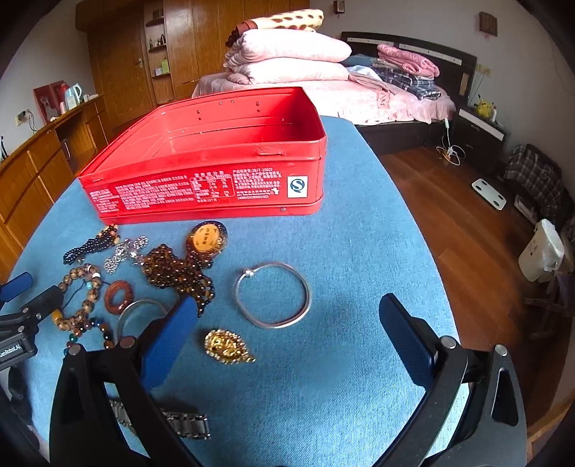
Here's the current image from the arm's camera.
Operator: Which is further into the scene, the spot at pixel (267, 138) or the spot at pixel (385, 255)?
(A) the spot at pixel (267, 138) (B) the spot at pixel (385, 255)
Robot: A
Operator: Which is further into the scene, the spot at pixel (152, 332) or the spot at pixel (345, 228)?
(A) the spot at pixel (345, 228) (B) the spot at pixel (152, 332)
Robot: A
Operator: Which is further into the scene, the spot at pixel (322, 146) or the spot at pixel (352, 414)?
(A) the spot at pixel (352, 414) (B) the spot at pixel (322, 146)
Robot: B
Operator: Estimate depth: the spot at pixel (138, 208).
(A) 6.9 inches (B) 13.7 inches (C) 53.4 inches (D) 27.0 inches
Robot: A
